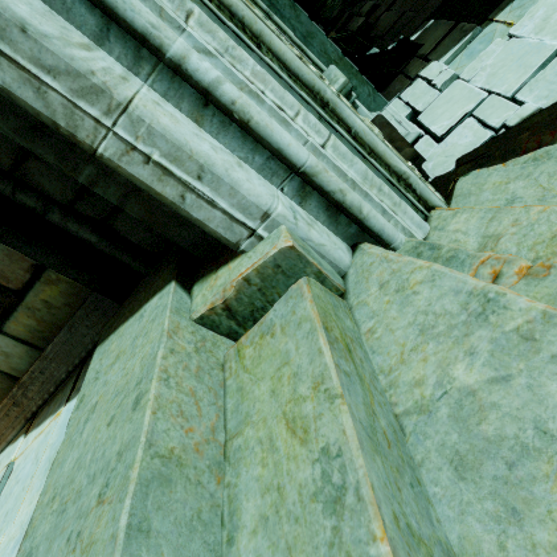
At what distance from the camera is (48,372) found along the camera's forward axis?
145 inches

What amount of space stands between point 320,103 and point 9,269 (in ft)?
8.58

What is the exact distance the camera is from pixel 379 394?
135 centimetres

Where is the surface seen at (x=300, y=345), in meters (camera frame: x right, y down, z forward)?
(0.08, 0.22, 1.45)

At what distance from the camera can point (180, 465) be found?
135cm

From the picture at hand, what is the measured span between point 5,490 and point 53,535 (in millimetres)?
2249

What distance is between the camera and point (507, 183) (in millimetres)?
2328

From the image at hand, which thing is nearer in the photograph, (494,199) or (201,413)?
(201,413)

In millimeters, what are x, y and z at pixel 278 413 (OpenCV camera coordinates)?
(5, 418, 1360)

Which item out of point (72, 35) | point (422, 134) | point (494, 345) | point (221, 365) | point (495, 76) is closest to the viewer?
point (494, 345)

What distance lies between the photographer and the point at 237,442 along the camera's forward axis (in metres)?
1.46

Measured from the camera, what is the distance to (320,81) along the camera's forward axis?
2.00 m

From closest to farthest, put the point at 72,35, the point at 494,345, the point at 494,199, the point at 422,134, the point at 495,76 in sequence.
the point at 494,345, the point at 72,35, the point at 494,199, the point at 495,76, the point at 422,134

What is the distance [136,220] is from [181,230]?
52cm

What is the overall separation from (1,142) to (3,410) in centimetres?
286

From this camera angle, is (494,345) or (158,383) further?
(158,383)

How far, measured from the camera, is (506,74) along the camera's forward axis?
448 centimetres

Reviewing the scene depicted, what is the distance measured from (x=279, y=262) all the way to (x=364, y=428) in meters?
0.81

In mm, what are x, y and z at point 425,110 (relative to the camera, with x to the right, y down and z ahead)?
(1980, -2267, 5434)

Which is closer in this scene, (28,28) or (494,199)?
(28,28)

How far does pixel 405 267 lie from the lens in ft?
5.36

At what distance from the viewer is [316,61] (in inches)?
230

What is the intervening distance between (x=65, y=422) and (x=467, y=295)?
2.67 metres
